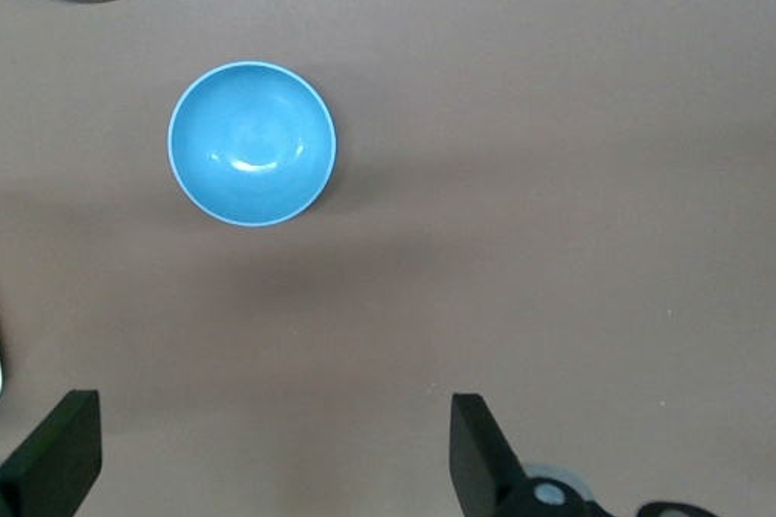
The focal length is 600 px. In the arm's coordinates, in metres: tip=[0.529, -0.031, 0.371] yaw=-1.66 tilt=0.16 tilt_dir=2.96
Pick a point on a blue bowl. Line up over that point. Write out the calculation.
Blue bowl: pixel (252, 129)
Going straight down, the gripper lands at: (309, 154)
Offset right in the image ≈ -0.049 m
Offset up in the image ≈ 0.021 m
Image right, in the arm's axes = (cos(yaw), sin(yaw)) = (cos(-1.66), sin(-1.66)) = (-0.089, -0.996)
Image up, in the arm's axes = (-sin(yaw), cos(yaw)) = (0.996, -0.089)
Move = offset right · image right + offset up · image up = -0.049 · (-0.089, -0.996) + 0.021 · (0.996, -0.089) = (0.025, 0.047) m
Goal = tip + move = (0.529, -0.031) + (0.025, 0.047) = (0.554, 0.016) m
Length of the move = √(0.025² + 0.047²) = 0.053 m
Lined up to begin with (within 0.02 m)? 0.053 ≥ 0.02, so no
